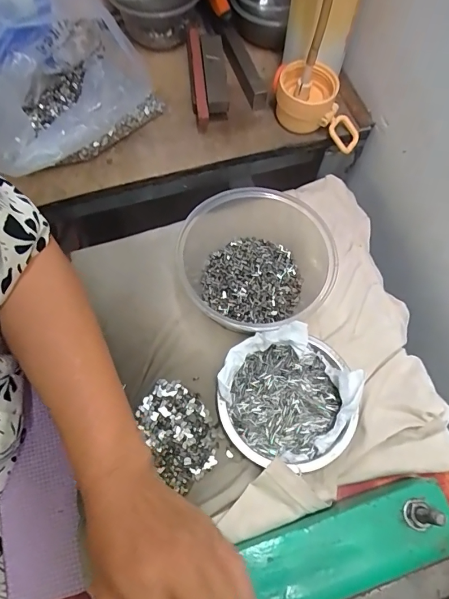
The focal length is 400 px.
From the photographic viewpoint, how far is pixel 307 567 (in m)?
0.281

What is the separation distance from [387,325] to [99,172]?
1.155 feet

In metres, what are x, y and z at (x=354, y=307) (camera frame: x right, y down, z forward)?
(0.138, 0.008, 0.421)

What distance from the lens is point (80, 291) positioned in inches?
12.89

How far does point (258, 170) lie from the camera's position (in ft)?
1.646

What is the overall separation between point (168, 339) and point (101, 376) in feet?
0.334

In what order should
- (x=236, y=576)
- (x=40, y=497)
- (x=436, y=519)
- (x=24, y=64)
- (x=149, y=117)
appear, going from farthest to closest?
(x=149, y=117) → (x=24, y=64) → (x=40, y=497) → (x=436, y=519) → (x=236, y=576)

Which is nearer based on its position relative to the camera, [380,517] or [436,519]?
[436,519]

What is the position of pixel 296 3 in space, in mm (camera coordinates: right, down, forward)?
(73, -300, 403)

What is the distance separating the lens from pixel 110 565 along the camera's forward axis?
0.224 meters

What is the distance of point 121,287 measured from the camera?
16.32 inches

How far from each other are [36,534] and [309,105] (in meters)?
0.481

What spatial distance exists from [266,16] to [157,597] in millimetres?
561

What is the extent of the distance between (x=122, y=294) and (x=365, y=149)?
0.345 meters

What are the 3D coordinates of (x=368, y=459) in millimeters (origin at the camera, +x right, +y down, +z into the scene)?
(125, 139, 345)

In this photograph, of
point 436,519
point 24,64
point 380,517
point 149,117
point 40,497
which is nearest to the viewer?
point 436,519

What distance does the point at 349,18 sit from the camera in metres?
0.403

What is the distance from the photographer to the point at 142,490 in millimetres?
261

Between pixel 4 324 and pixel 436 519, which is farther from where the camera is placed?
pixel 4 324

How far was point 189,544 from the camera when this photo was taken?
0.753ft

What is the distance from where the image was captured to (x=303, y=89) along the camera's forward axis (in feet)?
1.430

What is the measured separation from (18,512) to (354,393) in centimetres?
30.2

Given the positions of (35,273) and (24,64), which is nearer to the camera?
(35,273)
